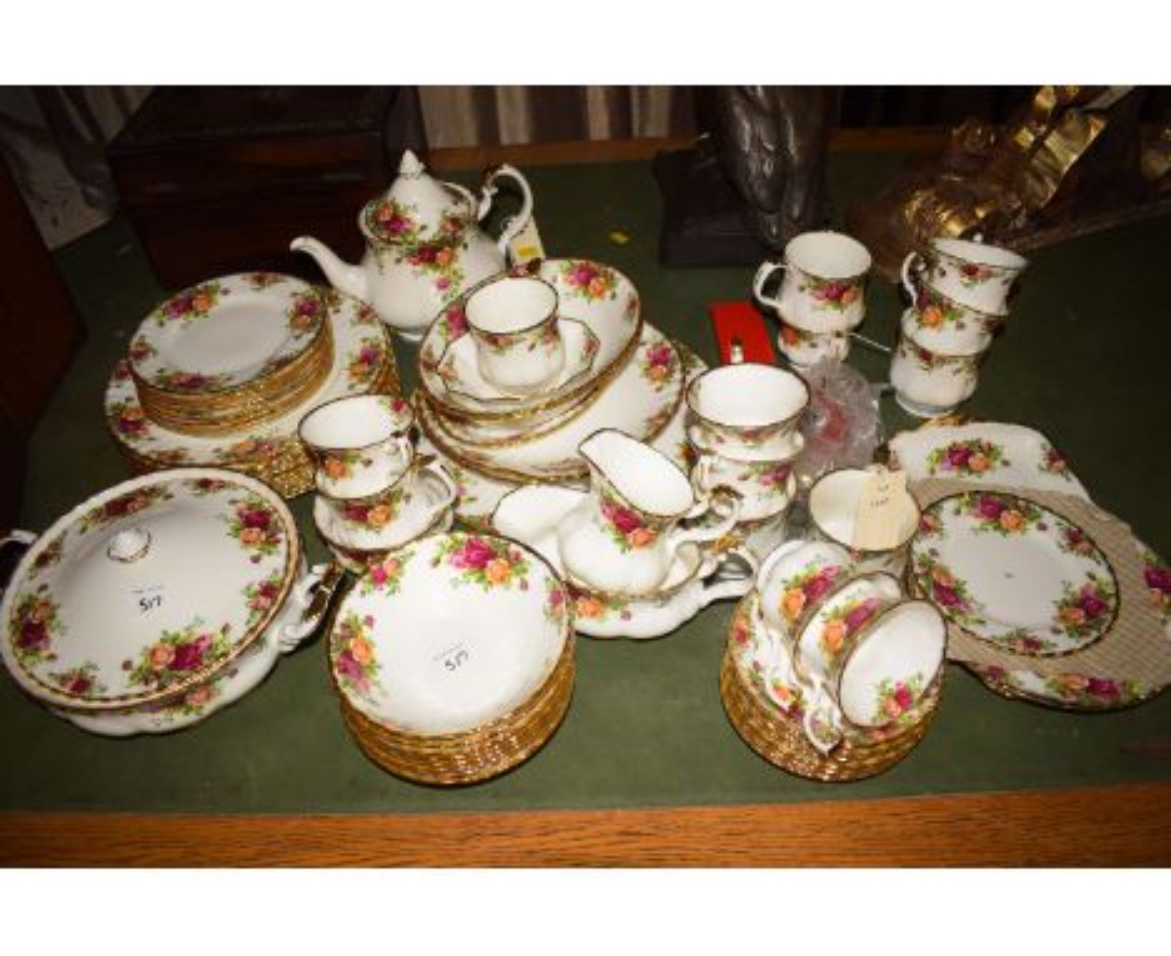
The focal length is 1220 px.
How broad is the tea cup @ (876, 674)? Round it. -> 7 cm
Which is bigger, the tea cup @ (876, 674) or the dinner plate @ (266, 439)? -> The dinner plate
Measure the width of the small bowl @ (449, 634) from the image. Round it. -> 18 cm
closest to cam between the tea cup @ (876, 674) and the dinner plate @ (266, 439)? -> The tea cup
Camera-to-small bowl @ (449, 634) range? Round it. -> 88 cm
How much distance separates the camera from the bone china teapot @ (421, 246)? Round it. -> 109 cm
